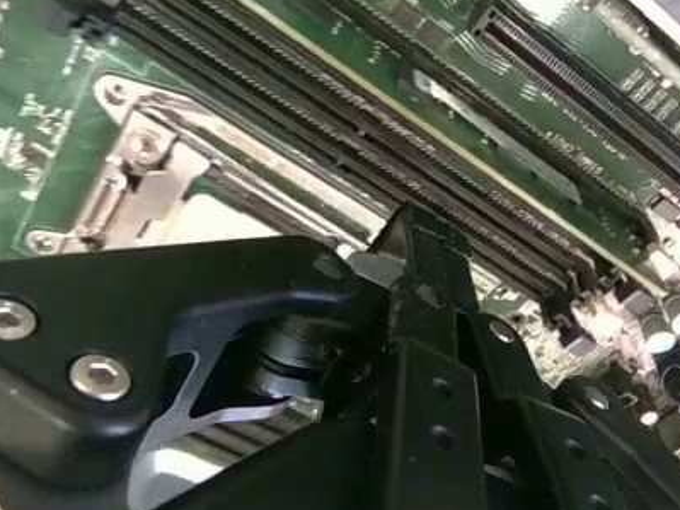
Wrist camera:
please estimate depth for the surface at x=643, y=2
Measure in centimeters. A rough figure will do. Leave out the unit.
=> 8
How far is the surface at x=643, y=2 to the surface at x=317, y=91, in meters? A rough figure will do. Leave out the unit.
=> 0.09
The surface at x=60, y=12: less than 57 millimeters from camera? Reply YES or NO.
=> NO
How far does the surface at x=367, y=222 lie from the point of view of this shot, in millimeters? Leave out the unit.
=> 185
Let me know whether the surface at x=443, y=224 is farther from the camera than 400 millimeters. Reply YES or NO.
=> NO
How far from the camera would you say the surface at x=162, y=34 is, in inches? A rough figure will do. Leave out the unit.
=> 6
